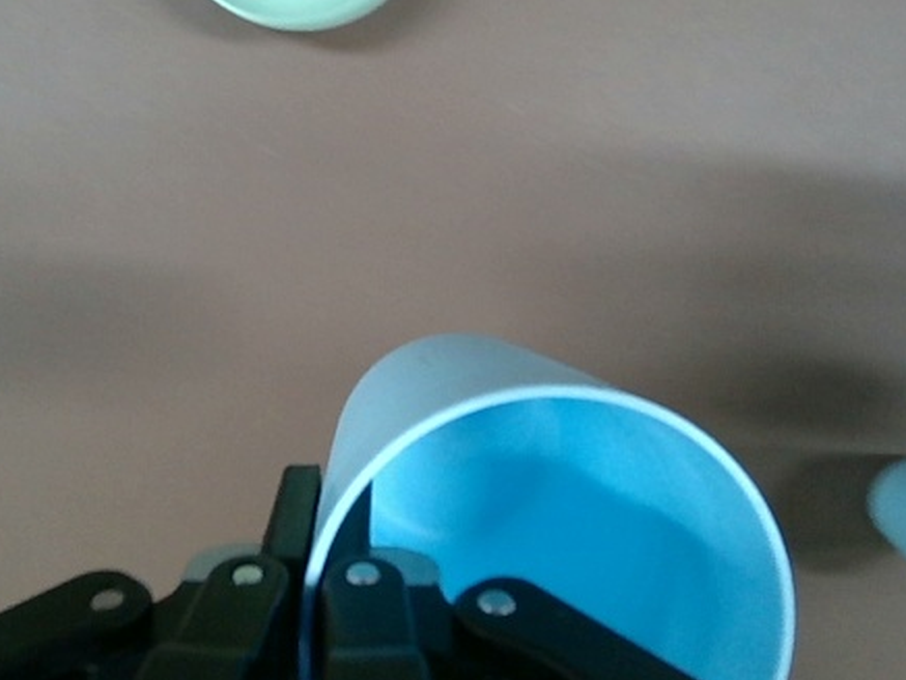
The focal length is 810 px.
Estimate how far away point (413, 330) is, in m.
0.474
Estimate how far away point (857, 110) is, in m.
0.466
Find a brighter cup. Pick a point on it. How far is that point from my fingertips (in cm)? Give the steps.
Where the fingertips would meet: pixel (325, 543), depth ~ 16.4 cm
Brighter cup: pixel (508, 467), depth ~ 20.4 cm
Ahead = object depth - fingertip depth = 20.4 - 16.4 = 4.0 cm
Right of the fingertips ~ 4.4 cm
Down from the fingertips ~ -0.4 cm
Total distance = sqrt(ahead**2 + right**2 + down**2) = sqrt(4.0**2 + 4.4**2 + (-0.4)**2) = 6.0 cm
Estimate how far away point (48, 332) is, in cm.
46.9
